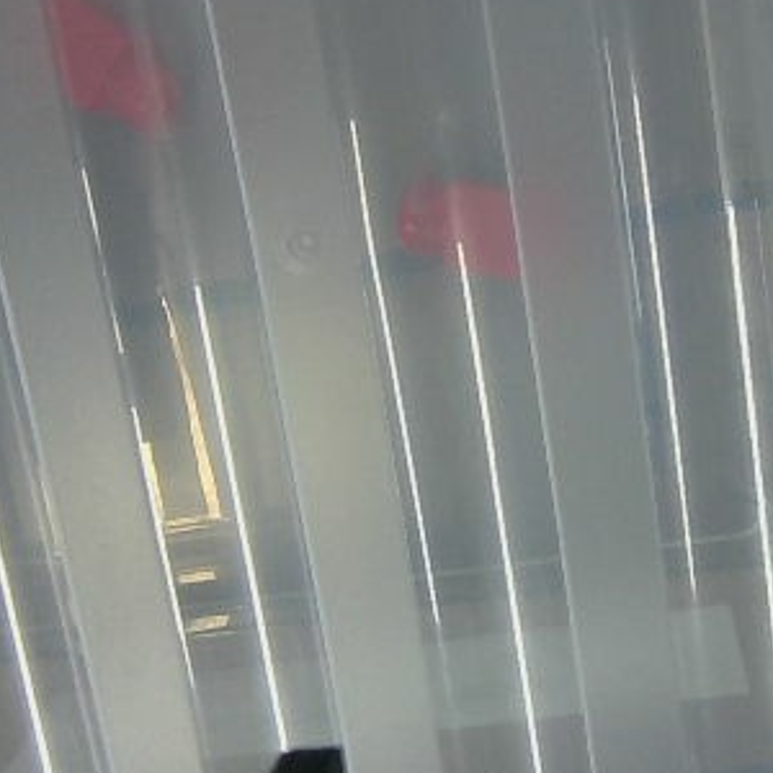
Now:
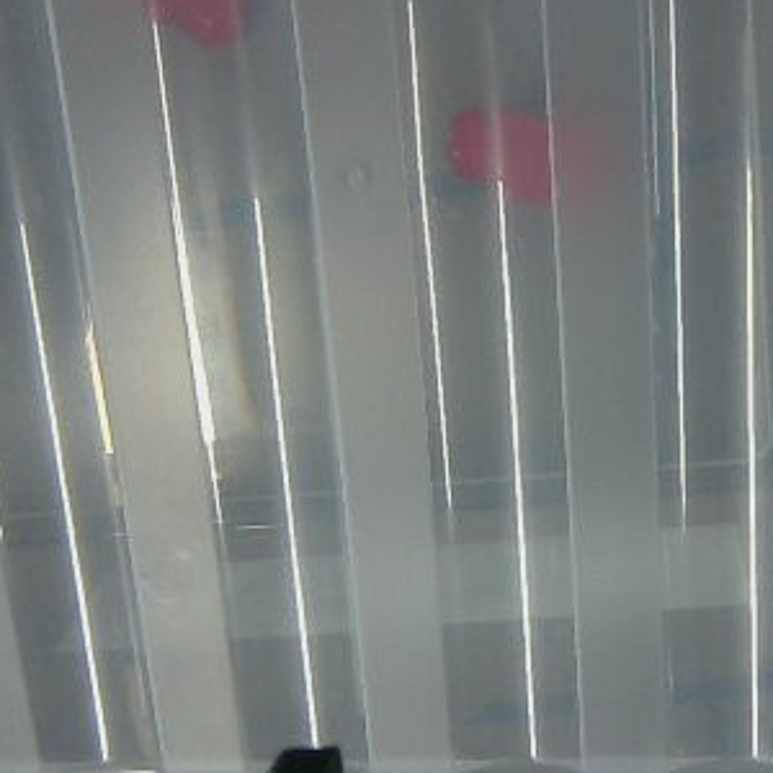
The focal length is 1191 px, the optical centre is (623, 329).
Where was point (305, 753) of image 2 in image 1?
on the gripper
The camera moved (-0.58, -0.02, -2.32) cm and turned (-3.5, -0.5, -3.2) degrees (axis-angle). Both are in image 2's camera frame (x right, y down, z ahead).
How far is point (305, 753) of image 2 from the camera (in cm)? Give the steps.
Match in image 1: it moves with the camera, so can't triangulate
Estimated depth: about 14.3 cm
